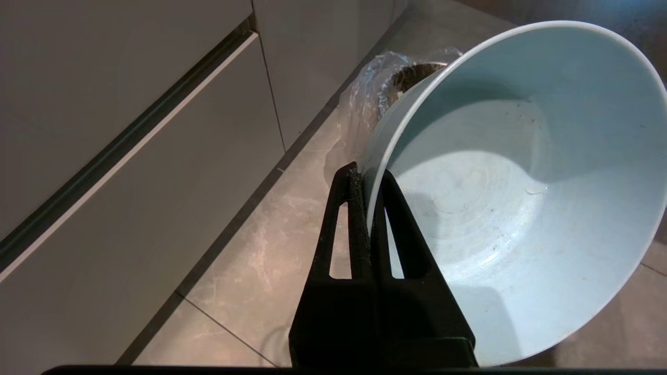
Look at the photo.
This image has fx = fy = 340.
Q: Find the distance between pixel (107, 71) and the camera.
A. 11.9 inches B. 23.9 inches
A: A
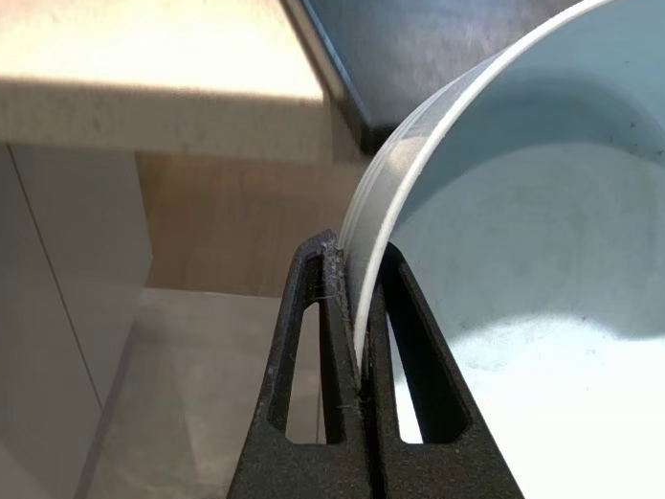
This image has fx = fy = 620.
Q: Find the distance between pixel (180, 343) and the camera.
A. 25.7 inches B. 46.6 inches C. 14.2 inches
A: B
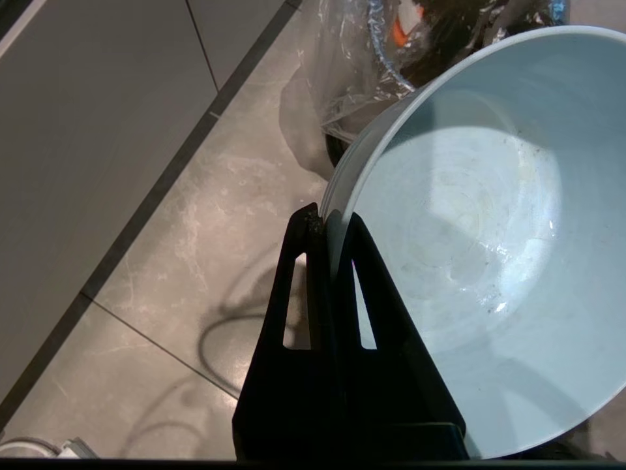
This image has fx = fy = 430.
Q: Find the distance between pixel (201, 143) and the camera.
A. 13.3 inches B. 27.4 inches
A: B
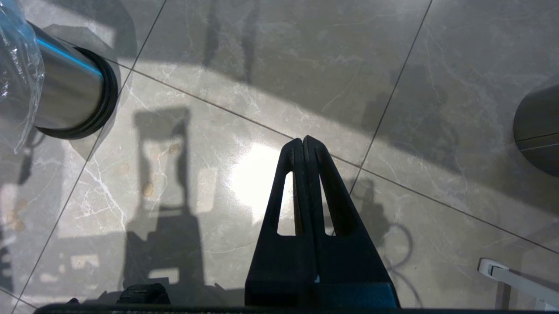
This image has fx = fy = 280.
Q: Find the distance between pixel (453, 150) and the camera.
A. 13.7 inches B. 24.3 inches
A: B
